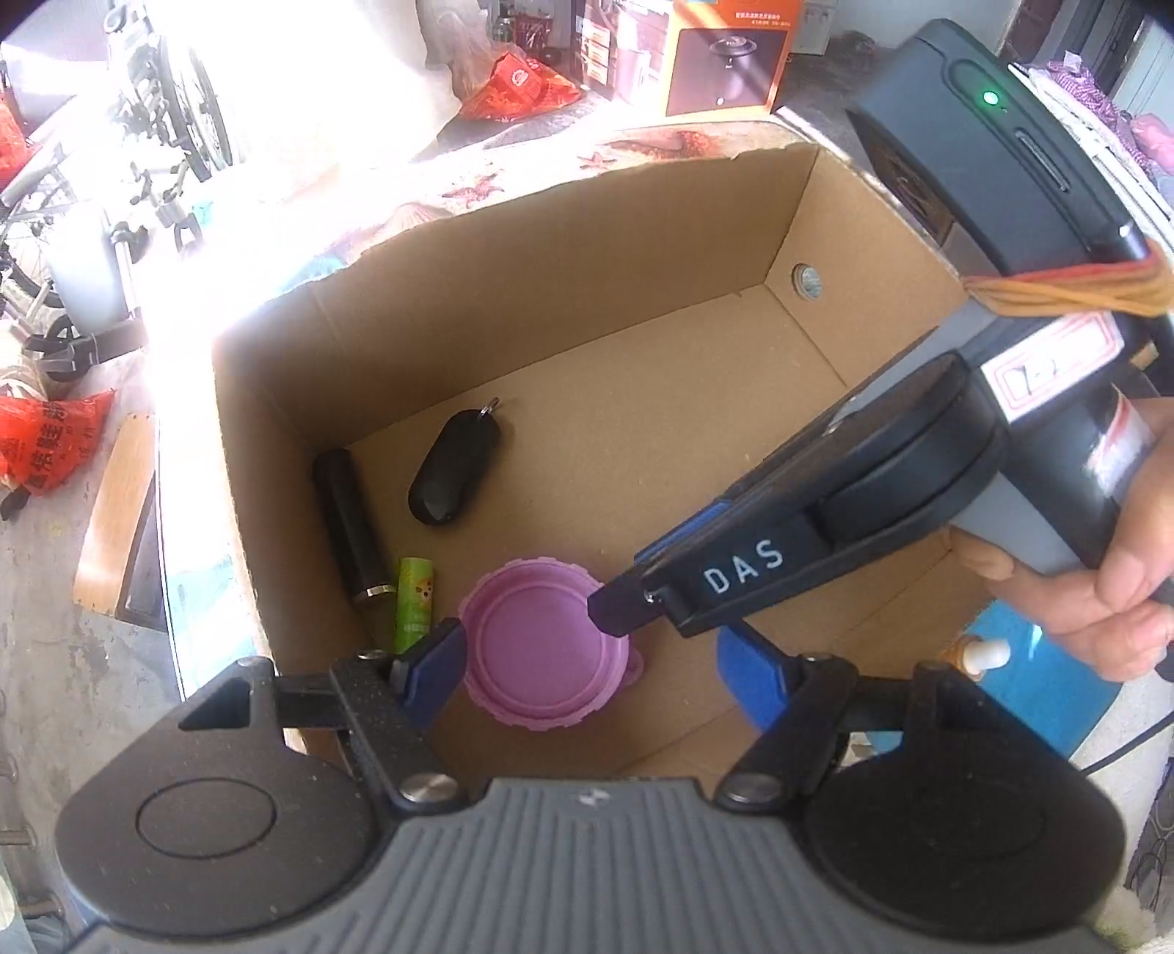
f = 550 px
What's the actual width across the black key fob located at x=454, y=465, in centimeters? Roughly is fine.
3 centimeters.
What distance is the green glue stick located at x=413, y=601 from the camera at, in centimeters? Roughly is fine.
24 centimeters.
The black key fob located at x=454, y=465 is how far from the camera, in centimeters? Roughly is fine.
26 centimeters.
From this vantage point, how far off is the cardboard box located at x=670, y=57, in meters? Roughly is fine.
0.96 meters.
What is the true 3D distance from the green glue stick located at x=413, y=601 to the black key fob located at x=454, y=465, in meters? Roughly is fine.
0.07 meters.
